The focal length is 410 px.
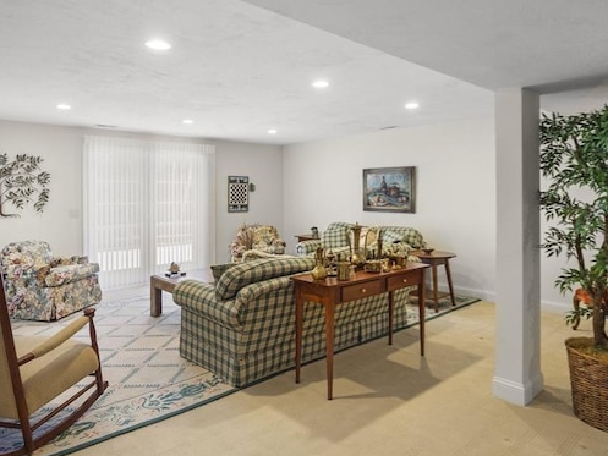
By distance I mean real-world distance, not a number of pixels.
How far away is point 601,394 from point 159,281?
13.6 feet

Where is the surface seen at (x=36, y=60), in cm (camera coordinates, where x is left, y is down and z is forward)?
(204, -128, 295)

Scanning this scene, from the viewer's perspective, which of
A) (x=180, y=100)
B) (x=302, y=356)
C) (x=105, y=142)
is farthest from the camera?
(x=105, y=142)

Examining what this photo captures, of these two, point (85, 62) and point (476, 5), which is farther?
point (85, 62)

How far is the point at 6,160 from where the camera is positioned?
17.5 ft

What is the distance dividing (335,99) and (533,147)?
2138mm

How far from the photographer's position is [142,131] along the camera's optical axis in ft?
21.0

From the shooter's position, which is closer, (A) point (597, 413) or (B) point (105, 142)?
(A) point (597, 413)

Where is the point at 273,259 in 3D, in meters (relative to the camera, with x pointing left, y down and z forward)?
(0.25, 0.25, 3.33)

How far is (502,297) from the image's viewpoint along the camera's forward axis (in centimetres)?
305

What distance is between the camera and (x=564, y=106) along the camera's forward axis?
12.6 ft

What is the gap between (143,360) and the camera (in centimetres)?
366

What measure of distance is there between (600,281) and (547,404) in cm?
94

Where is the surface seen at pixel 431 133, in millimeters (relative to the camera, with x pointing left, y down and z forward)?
(-1891, -1417, 6108)

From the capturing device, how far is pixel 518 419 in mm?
2781

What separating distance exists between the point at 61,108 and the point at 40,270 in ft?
6.37

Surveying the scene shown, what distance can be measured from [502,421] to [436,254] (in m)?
2.83

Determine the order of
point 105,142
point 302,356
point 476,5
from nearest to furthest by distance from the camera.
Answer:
point 476,5 < point 302,356 < point 105,142

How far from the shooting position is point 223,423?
266 centimetres

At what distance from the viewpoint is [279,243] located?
294 inches

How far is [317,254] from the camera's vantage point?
10.4ft

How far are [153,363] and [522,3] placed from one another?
3.61m

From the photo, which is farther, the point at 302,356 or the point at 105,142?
the point at 105,142
